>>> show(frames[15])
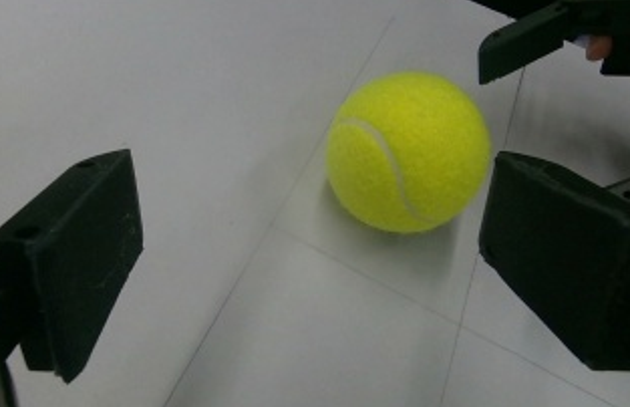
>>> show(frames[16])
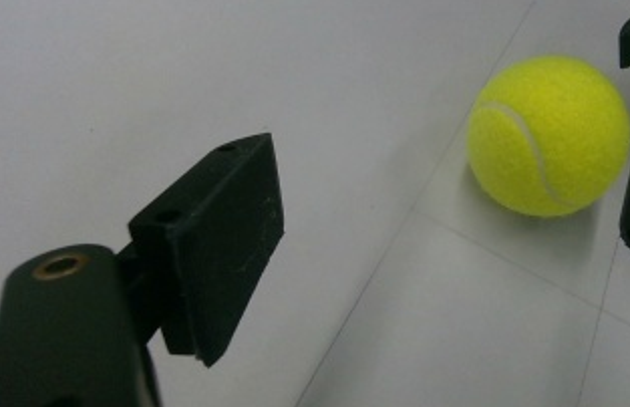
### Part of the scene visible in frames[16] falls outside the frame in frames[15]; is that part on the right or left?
left

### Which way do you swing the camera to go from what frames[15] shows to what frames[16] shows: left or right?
left

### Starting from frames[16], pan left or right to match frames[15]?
right

